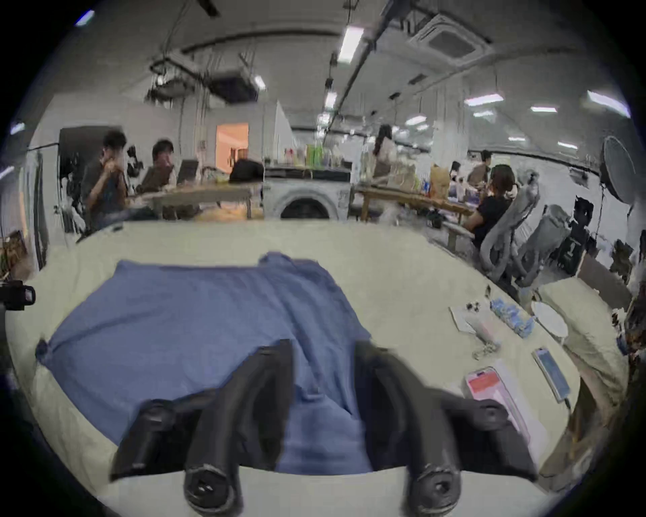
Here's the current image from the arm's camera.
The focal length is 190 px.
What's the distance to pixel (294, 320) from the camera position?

30 centimetres

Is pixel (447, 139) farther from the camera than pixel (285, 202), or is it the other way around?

Pixel (447, 139)

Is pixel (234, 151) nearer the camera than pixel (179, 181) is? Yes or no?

No

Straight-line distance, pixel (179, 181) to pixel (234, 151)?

516 centimetres

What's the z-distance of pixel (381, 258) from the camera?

59 centimetres

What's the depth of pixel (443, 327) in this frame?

31 centimetres

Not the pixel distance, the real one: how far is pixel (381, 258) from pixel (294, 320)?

38 centimetres

